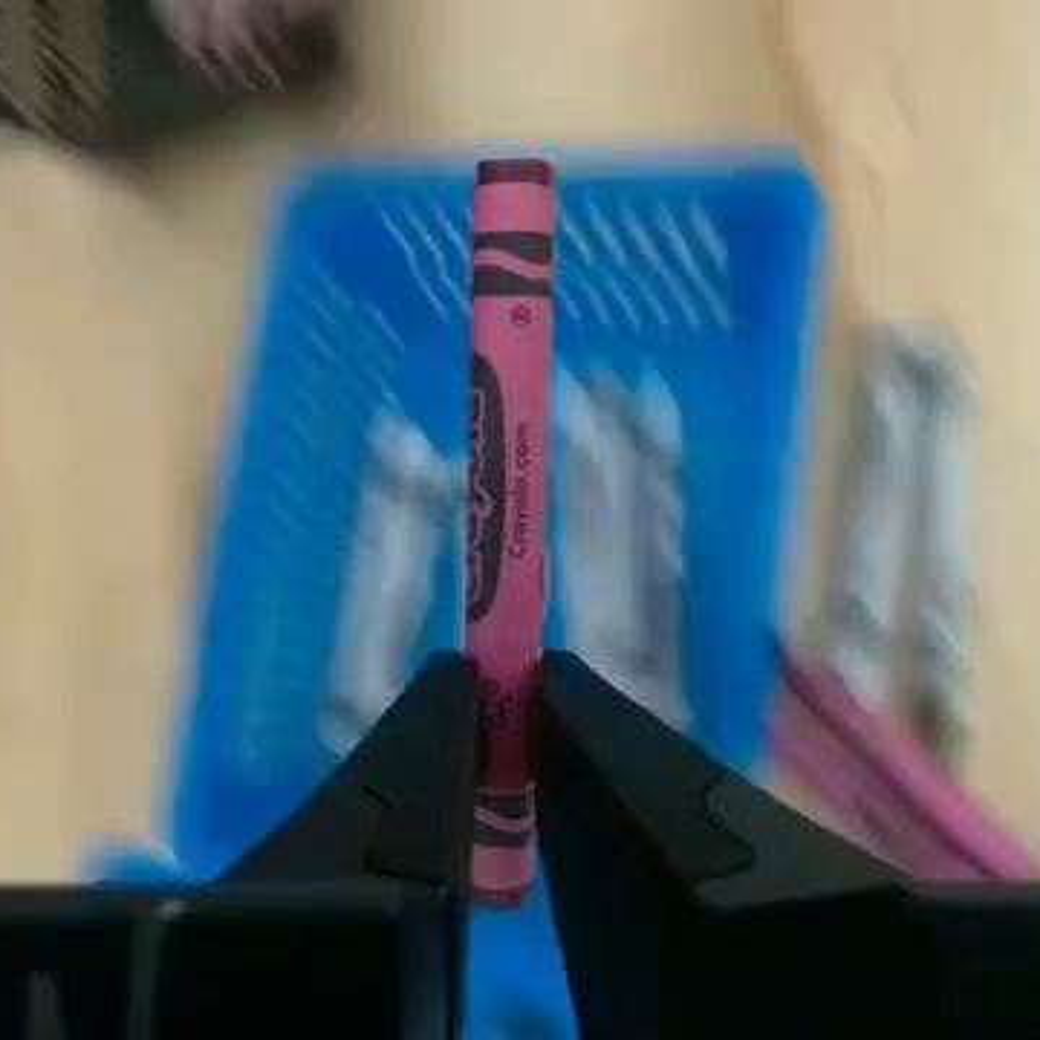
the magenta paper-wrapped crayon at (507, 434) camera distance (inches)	3.7
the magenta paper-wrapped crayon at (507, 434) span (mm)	78
